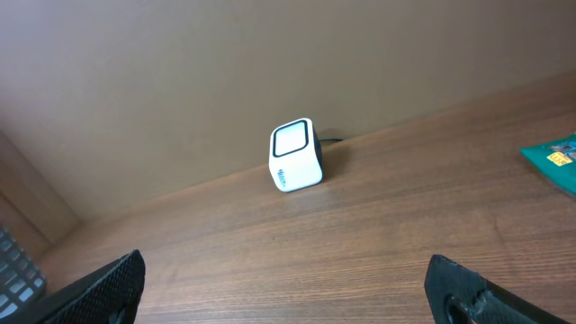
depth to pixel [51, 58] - 0.675 m
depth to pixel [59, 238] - 0.886 m
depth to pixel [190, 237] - 0.551 m
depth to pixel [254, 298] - 0.352 m
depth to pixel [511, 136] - 0.406 m
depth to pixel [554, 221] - 0.275 m
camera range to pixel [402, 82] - 0.546 m
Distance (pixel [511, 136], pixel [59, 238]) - 1.150 m
